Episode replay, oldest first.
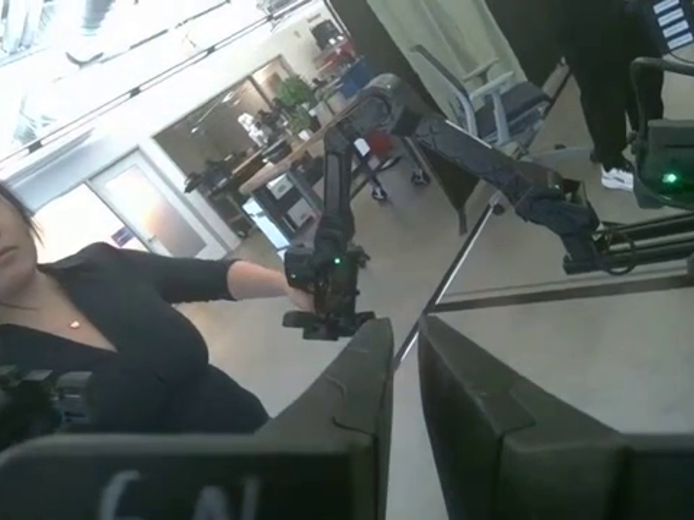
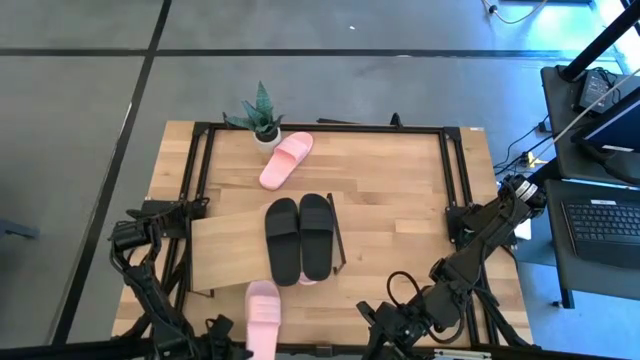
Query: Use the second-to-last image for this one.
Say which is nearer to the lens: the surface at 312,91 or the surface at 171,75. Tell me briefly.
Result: I'd say the surface at 312,91.
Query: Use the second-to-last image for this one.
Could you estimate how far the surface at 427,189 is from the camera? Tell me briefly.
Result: Its depth is about 4.39m.
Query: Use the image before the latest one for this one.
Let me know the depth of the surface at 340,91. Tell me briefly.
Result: I'd say 3.99m.
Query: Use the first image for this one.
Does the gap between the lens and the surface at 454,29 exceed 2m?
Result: Yes.
